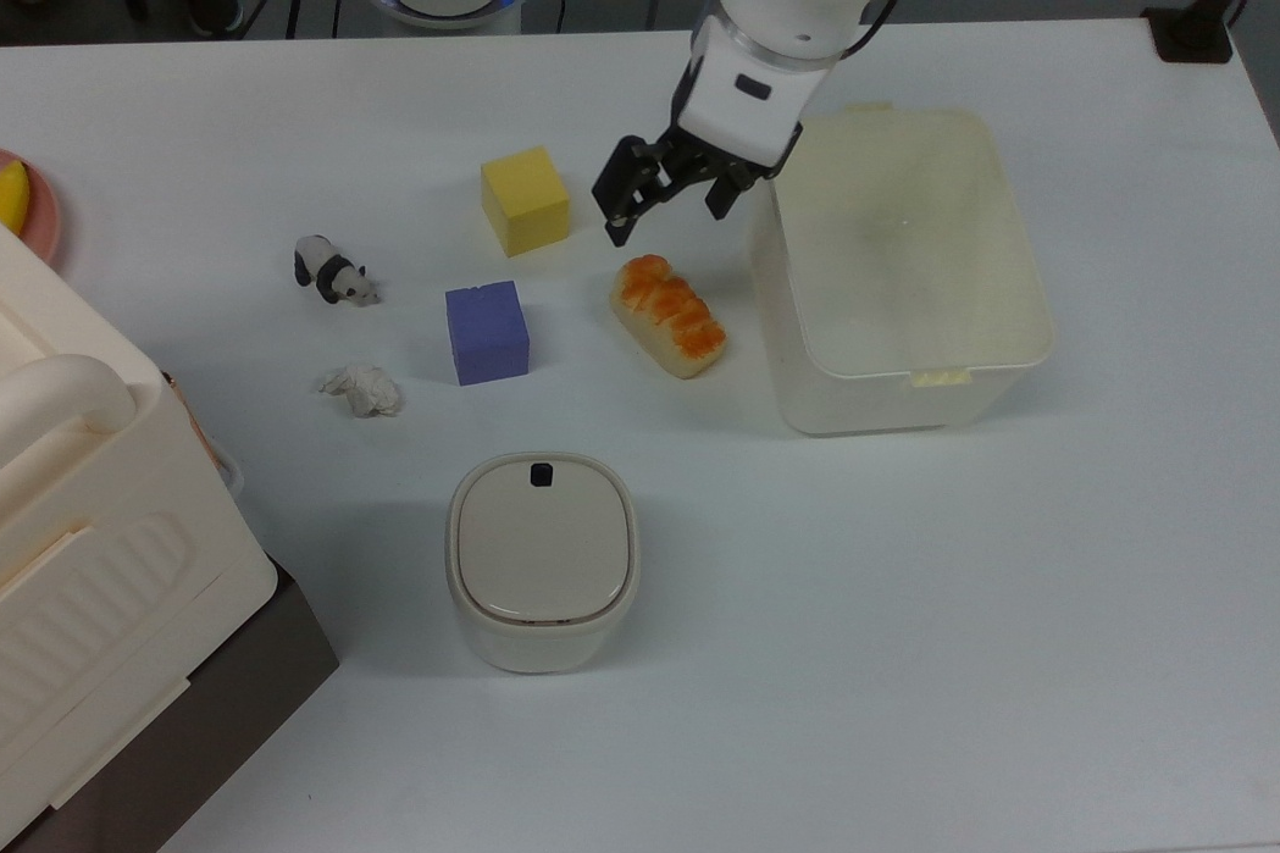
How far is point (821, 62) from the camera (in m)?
0.640
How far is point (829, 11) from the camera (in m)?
0.605
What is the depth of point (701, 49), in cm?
65.2
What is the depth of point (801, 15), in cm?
60.8
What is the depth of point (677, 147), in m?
0.729
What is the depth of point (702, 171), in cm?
74.8
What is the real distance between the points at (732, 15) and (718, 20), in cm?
1.1
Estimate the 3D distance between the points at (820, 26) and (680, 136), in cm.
12.9
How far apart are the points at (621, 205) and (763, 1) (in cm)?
18.2
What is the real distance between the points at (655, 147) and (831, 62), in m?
0.130
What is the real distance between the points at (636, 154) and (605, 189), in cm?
4.8
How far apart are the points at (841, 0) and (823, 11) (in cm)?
1.2
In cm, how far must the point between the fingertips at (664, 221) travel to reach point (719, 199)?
4.6
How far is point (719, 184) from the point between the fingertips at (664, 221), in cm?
5.0
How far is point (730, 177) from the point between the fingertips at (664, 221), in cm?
5.9
